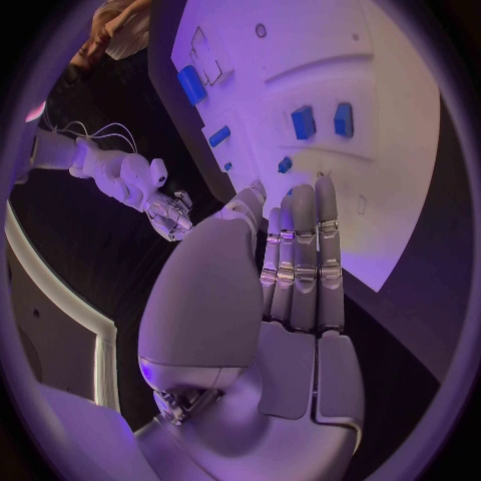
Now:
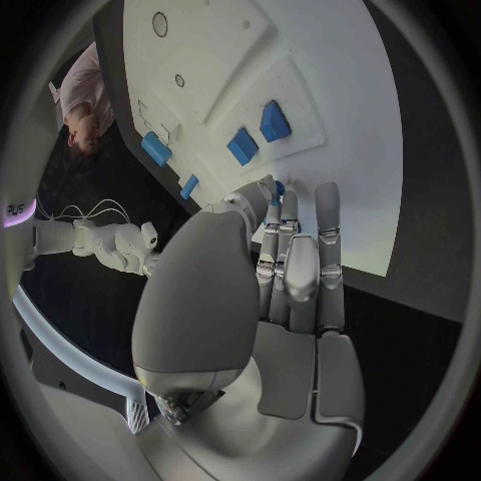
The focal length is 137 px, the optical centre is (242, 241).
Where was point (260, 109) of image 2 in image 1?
[333, 102]
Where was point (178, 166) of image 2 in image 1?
[209, 113]
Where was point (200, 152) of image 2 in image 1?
[245, 107]
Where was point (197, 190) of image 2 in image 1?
[225, 145]
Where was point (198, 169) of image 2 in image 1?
[234, 124]
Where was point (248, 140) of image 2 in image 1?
[310, 120]
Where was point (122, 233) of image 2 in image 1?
[130, 163]
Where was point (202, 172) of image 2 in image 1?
[238, 128]
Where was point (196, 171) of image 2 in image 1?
[231, 125]
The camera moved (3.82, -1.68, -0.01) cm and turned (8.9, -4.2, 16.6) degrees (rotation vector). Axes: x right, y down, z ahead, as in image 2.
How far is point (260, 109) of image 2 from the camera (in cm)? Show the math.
In image 1: (333, 102)
Lens distortion: too large to triangulate
Depth: about 8.1 cm
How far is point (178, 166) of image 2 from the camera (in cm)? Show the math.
In image 1: (209, 113)
Lens distortion: too large to triangulate
Depth: about 26.7 cm
